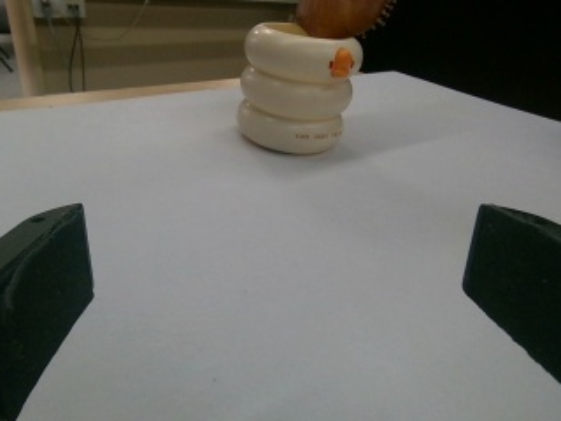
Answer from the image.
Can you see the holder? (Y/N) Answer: Y
